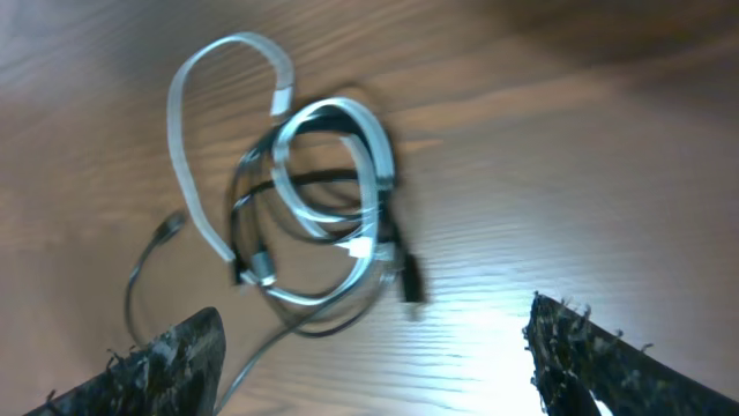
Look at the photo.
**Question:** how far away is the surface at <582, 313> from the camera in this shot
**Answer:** 20.6cm

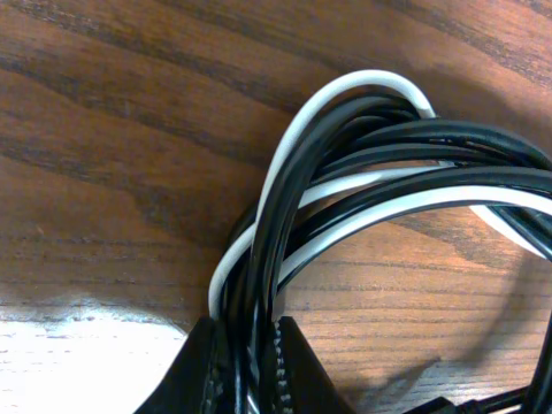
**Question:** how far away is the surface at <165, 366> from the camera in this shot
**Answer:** 9.7cm

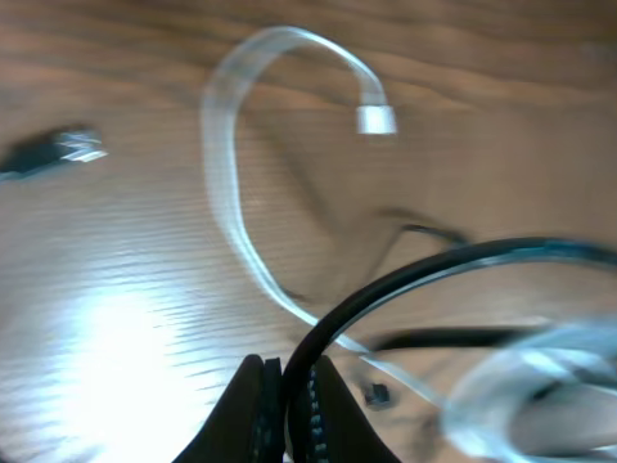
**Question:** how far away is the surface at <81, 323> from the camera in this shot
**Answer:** 21.6cm

